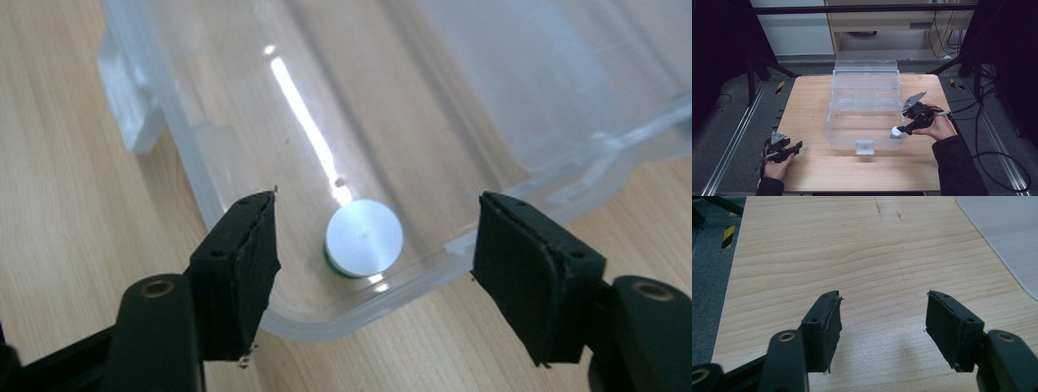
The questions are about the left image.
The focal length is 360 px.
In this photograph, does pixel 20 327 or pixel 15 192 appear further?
pixel 15 192

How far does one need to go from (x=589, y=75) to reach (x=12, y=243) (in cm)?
43.8

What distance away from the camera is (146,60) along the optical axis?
163 millimetres

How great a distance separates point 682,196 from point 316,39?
30.5cm

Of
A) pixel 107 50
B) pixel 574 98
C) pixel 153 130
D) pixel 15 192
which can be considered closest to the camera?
pixel 153 130

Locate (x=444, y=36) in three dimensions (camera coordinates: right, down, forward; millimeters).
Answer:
(81, -132, 296)

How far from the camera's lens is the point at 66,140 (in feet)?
0.80

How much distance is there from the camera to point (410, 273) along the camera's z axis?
239 millimetres

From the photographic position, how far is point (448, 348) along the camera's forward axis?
22.8 centimetres

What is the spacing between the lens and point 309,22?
0.29 meters

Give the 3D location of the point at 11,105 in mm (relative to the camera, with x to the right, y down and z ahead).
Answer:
(-232, -63, 247)

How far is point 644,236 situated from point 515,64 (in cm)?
16.2

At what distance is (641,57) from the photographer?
0.31m

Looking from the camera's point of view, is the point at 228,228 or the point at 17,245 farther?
the point at 17,245

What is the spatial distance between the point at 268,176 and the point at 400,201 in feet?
0.30

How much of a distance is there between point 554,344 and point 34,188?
0.30m

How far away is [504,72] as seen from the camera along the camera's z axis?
0.29 metres

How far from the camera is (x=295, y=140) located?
25.8cm

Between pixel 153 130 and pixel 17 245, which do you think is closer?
pixel 153 130

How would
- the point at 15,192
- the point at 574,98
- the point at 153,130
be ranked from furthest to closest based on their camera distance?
the point at 574,98, the point at 15,192, the point at 153,130

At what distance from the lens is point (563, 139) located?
0.28 meters

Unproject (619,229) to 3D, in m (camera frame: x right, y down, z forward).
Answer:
(0.199, 0.025, 0.261)

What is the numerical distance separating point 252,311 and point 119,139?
0.23 meters
